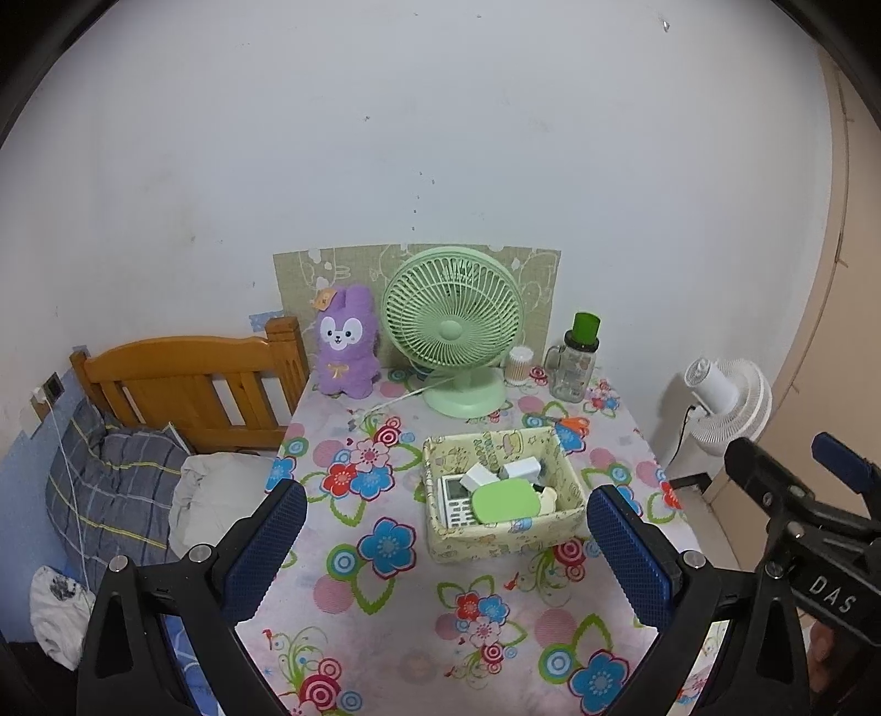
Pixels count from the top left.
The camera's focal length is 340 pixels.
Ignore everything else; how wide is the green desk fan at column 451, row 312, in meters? Around 0.210 m
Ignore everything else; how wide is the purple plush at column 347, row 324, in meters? Around 0.116 m
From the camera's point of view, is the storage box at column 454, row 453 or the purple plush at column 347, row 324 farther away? The purple plush
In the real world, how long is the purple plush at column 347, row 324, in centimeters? Around 22.2 cm
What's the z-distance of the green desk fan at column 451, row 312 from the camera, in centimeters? Around 47.3 cm
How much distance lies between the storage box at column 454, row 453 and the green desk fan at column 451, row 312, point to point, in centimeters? Around 20.5 cm
